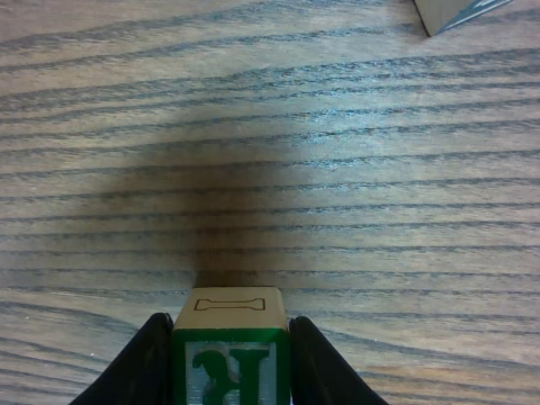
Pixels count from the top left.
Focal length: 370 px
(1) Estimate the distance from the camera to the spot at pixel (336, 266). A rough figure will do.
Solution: Estimated at 12 cm.
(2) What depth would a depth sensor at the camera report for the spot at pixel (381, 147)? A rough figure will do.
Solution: About 12 cm.
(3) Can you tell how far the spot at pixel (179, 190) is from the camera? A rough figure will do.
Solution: Roughly 12 cm.
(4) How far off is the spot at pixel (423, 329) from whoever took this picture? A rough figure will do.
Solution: 12 cm from the camera.
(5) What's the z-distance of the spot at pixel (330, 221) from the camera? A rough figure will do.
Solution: Somewhere near 12 cm.
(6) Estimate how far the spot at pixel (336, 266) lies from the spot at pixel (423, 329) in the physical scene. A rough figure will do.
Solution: 4 cm
